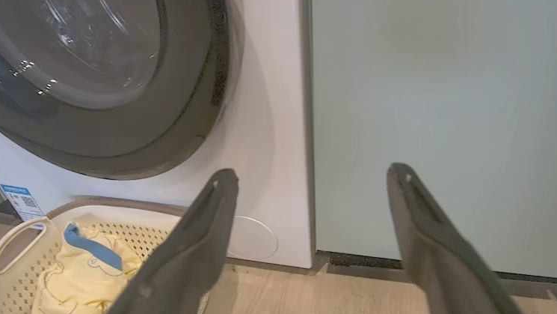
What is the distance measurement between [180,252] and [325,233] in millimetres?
525

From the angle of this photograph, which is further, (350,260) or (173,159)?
(350,260)

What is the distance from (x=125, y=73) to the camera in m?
0.499

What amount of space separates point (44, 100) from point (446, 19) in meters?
0.544

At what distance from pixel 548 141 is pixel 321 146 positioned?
0.909ft

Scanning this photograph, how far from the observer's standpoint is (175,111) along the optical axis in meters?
0.460

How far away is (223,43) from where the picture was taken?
1.284 ft

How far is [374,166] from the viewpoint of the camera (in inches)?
19.02

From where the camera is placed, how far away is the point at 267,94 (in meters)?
0.455

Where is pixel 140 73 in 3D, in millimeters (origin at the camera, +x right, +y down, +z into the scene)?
(-178, -109, 484)

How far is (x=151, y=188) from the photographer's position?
620 mm

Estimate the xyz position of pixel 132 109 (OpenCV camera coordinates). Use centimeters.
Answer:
(-19.2, -6.4, 49.7)

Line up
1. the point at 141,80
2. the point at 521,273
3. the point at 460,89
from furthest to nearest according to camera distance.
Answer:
1. the point at 521,273
2. the point at 141,80
3. the point at 460,89

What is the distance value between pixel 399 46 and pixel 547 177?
0.263 m

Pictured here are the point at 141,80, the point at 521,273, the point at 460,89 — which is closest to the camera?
the point at 460,89

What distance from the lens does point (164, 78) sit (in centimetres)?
44.7

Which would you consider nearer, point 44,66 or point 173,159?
point 173,159

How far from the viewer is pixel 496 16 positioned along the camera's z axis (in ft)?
1.108

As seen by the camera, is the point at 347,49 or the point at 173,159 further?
the point at 173,159

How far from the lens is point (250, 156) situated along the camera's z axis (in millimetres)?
523

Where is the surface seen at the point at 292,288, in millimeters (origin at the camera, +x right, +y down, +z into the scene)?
(26, 228, 655)

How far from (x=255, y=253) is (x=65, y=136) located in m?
0.350

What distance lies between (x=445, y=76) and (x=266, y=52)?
0.206 m
